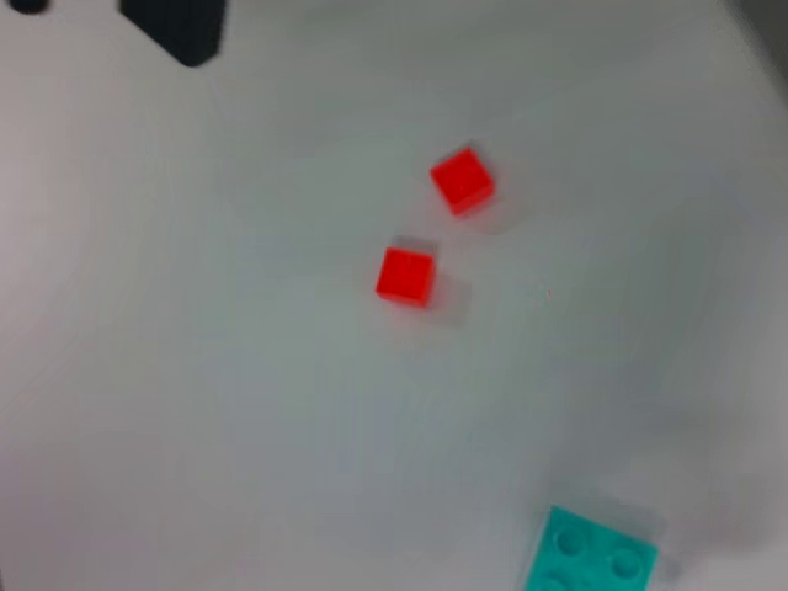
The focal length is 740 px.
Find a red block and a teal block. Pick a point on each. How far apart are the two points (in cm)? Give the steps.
Red block: at (406, 280), depth ≈ 24.4 cm
Teal block: at (584, 554), depth ≈ 22.1 cm
Difference across the image ≈ 9.6 cm
Depth difference = 24.4 - 22.1 = 2.3 cm
Distance = √(difference across the image² + depth difference²) = √(9.6² + 2.3²) = 9.9 cm
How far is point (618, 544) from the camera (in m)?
0.220
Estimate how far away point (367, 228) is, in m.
0.263
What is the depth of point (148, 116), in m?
0.287
